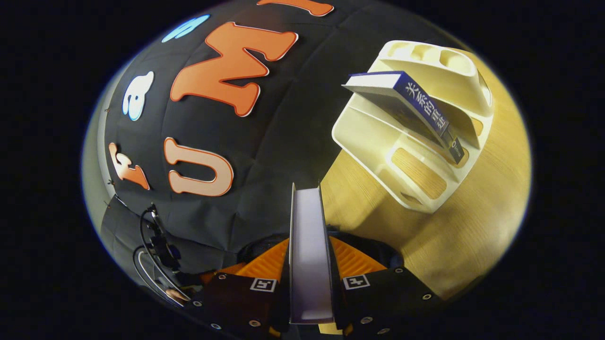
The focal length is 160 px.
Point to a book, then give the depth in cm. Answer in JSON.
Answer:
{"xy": [307, 264], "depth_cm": 9.8}

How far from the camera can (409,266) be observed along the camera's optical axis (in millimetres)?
205

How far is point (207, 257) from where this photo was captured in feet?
1.69

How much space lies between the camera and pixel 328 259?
9.8cm

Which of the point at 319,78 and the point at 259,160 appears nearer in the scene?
the point at 319,78

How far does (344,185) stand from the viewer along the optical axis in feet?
1.73

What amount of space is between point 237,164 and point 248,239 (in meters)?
0.41

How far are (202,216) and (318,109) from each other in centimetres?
71.9

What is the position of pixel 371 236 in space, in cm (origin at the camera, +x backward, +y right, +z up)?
(-34.3, 18.3, -19.0)

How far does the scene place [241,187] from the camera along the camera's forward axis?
0.58m

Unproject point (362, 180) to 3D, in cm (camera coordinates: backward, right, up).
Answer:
(-45.5, 18.7, -2.3)

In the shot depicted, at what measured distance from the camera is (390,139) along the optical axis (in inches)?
12.73

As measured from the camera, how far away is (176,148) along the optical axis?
0.38 metres

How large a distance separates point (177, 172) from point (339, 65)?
2.392ft

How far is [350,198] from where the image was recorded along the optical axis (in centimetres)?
47.6

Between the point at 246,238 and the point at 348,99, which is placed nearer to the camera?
the point at 348,99

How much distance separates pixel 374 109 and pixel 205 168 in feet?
1.87

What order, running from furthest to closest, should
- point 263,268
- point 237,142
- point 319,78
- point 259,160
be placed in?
1. point 259,160
2. point 237,142
3. point 319,78
4. point 263,268
